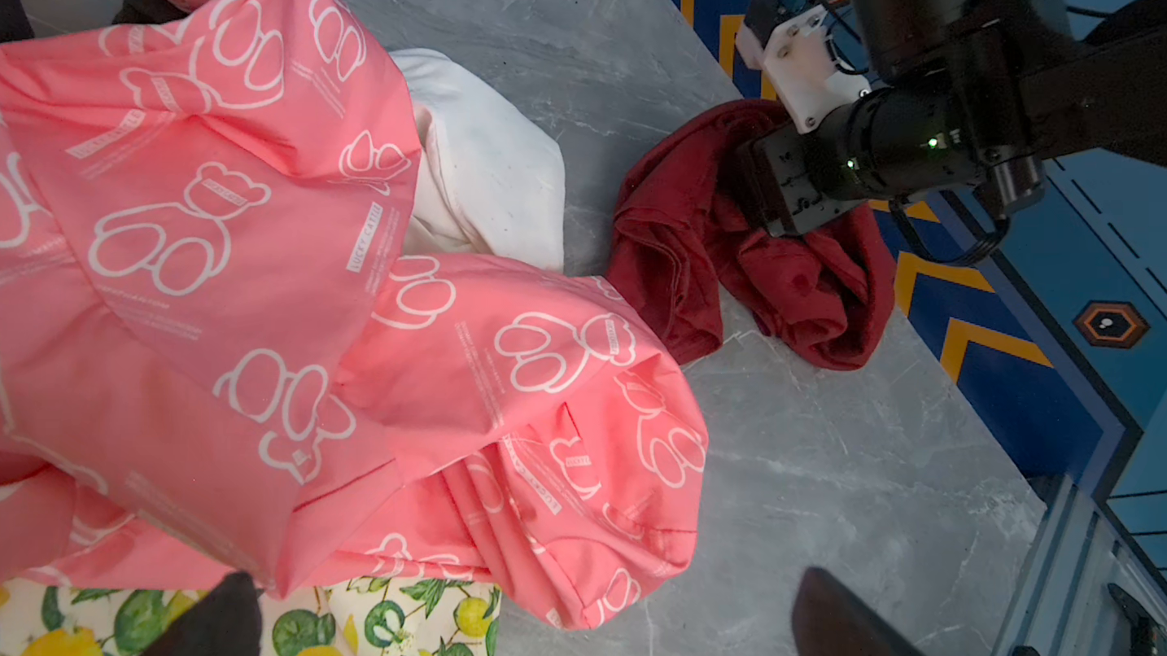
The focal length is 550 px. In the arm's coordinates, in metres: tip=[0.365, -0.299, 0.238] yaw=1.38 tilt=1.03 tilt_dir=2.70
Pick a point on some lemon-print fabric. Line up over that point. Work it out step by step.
Lemon-print fabric: at (378, 653)
Going straight down, the gripper lands at: (364, 615)
Error right in the image ~ 0.010 m
Error up in the image ~ -0.013 m
Image right, in the arm's axes = (cos(yaw), sin(yaw)) = (cos(1.38), sin(1.38)) = (0.190, 0.982)
Image up, in the arm's axes = (-sin(yaw), cos(yaw)) = (-0.982, 0.190)
Move = error right * image right + error up * image up = 0.010 * (0.190, 0.982) + (-0.013) * (-0.982, 0.190) = (0.015, 0.007) m
Goal = tip + move = (0.365, -0.299) + (0.015, 0.007) = (0.380, -0.292) m
Length of the move = sqrt(0.015**2 + 0.007**2) = 0.017 m
Lined up before the move (within 0.02 m)? 0.017 < 0.02, so yes
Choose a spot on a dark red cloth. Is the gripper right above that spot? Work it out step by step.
Dark red cloth: at (818, 283)
Going straight down, the gripper lands at: (364, 615)
Error right in the image ~ 0.295 m
Error up in the image ~ 0.202 m
Image right, in the arm's axes = (cos(yaw), sin(yaw)) = (cos(1.38), sin(1.38)) = (0.190, 0.982)
Image up, in the arm's axes = (-sin(yaw), cos(yaw)) = (-0.982, 0.190)
Move = error right * image right + error up * image up = 0.295 * (0.190, 0.982) + 0.202 * (-0.982, 0.190) = (-0.142, 0.328) m
Goal = tip + move = (0.365, -0.299) + (-0.142, 0.328) = (0.223, 0.029) m
Length of the move = sqrt((-0.142)**2 + 0.328**2) = 0.357 m
Lined up (within 0.02 m)? 0.357 >= 0.02, so no
